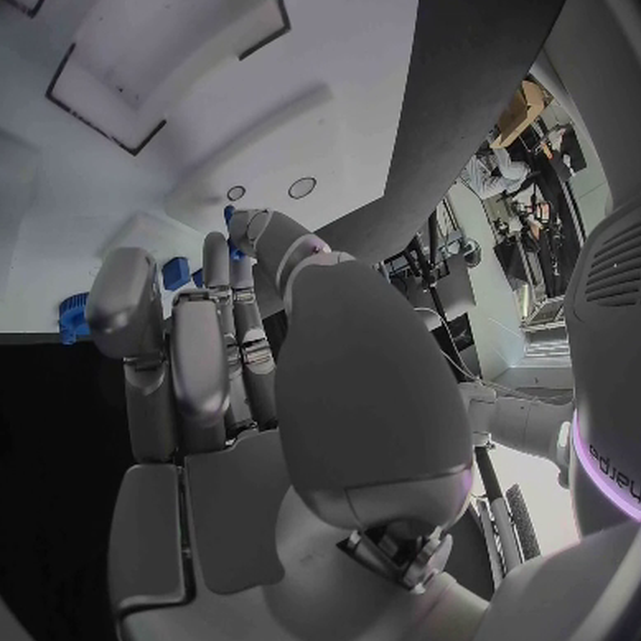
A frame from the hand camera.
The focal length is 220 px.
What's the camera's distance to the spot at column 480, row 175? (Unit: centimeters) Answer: around 175.7 centimeters
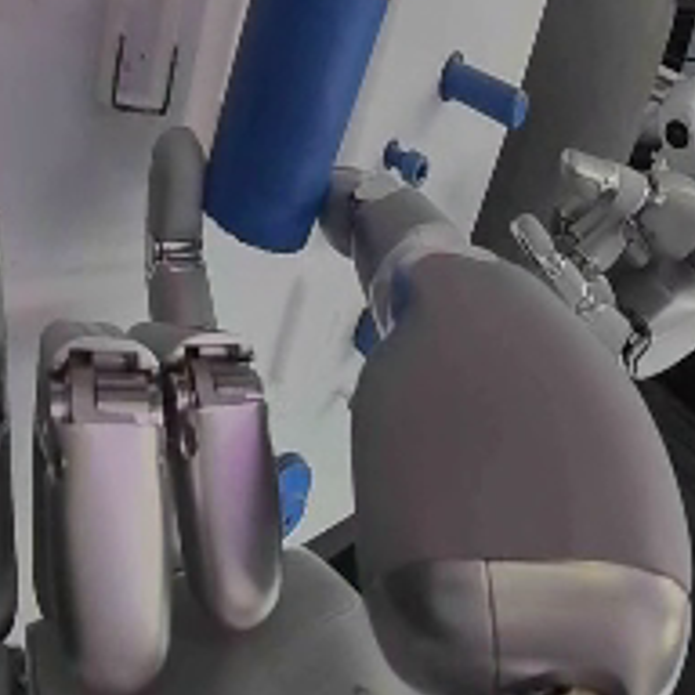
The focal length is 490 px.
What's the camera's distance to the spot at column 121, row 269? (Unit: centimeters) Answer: around 15.6 centimeters
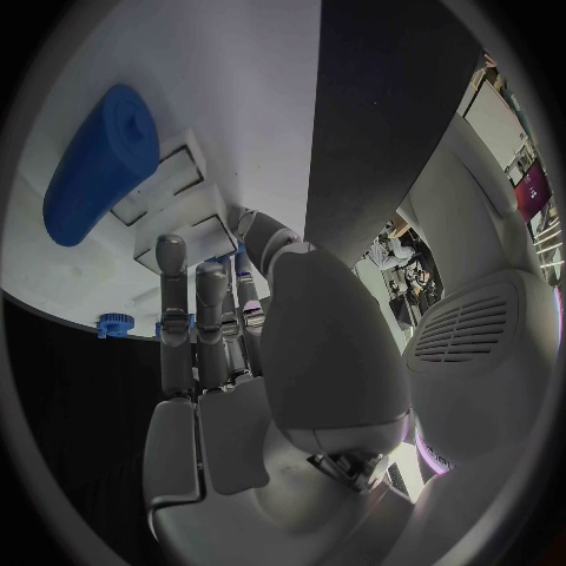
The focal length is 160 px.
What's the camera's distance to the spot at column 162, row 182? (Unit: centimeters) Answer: around 6.6 centimeters
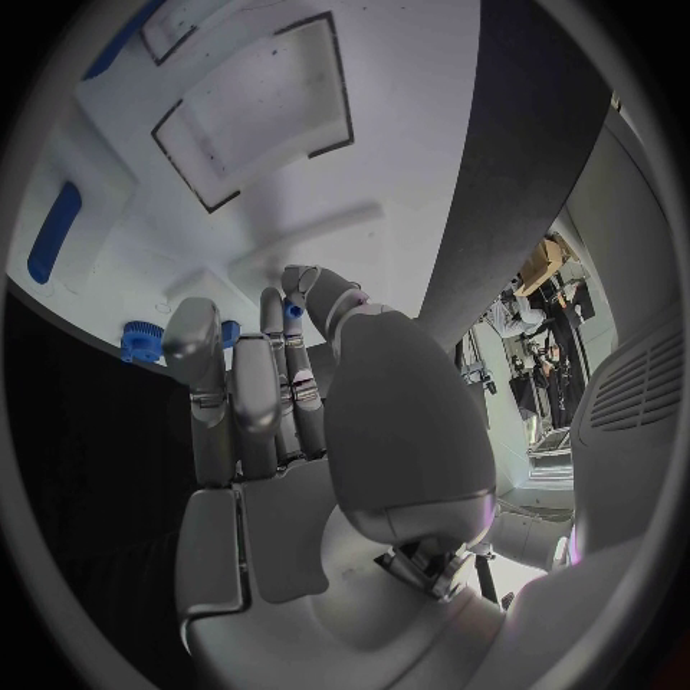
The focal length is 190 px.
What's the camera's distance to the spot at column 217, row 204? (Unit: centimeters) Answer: around 6.5 centimeters
